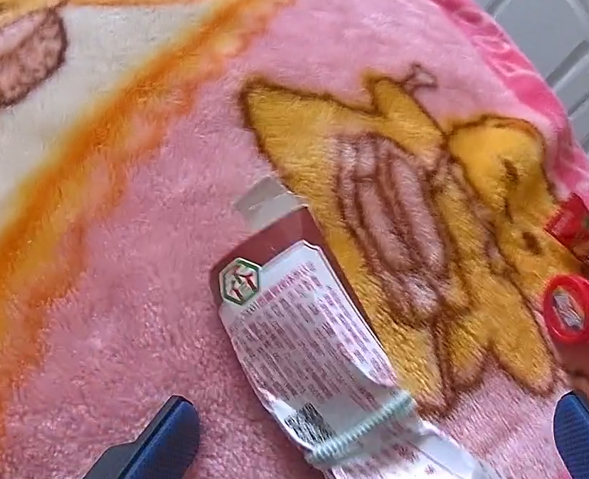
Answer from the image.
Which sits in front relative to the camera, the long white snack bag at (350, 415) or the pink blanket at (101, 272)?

long white snack bag

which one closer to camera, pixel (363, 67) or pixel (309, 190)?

pixel (309, 190)

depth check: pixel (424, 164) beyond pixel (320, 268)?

yes

